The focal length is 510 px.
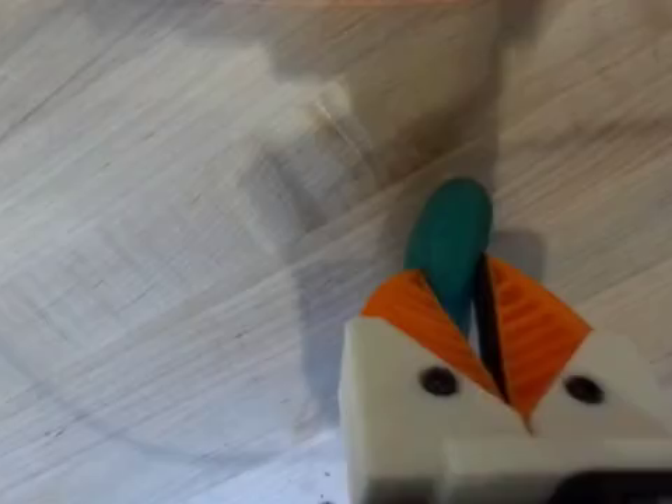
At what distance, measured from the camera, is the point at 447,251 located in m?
0.19

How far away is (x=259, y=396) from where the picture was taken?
0.24 m

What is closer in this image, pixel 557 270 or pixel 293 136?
pixel 293 136

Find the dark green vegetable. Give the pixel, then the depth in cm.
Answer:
(451,241), 19.2 cm

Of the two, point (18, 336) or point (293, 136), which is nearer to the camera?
point (293, 136)

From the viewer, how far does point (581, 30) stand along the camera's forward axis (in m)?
0.20

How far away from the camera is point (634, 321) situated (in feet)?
0.78

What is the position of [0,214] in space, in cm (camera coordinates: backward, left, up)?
(-20.6, 13.6, 1.5)

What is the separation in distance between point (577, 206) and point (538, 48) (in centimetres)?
6.7

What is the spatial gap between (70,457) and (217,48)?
0.664 ft

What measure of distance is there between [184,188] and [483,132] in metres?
0.12

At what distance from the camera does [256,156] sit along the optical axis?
20.4 centimetres

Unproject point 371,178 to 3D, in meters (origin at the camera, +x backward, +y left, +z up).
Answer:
(-0.209, -0.015, 0.030)

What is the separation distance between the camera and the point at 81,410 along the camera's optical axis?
0.779 feet

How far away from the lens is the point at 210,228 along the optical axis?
0.697 feet

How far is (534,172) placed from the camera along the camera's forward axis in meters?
0.21

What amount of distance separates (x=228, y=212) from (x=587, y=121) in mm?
150
